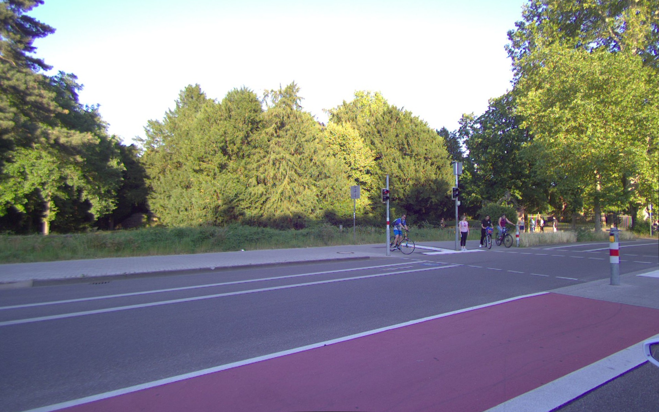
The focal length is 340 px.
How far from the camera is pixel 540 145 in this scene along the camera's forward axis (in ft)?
82.8

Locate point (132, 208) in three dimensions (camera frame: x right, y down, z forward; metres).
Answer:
(-39.33, -0.03, 66.60)

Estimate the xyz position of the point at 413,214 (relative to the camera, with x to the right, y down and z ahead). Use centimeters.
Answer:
(1009, 68, 4190)

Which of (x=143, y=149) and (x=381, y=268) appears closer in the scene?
(x=381, y=268)

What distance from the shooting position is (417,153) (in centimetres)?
4095

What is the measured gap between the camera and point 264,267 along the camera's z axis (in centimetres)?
1086

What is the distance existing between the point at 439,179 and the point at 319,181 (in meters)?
13.7

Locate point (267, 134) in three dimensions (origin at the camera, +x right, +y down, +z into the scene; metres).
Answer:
(-7.13, -7.94, 37.63)

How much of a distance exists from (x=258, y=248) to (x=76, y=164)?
95.1 feet

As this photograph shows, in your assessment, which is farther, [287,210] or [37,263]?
[287,210]

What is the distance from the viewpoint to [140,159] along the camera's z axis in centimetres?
4359

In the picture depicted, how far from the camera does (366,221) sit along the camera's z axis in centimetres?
3777

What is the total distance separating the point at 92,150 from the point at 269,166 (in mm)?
18240

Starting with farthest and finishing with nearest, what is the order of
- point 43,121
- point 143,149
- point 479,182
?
point 479,182
point 143,149
point 43,121

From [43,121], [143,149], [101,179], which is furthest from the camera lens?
[143,149]

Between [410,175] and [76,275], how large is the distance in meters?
34.2

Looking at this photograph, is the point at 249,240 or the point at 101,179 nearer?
the point at 249,240

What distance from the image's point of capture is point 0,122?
22.4 metres

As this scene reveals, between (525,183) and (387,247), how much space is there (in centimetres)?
4829

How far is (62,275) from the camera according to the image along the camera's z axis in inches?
349

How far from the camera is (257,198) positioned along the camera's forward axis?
35.6 m

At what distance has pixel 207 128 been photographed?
3430cm

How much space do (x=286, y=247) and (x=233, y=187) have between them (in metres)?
18.5
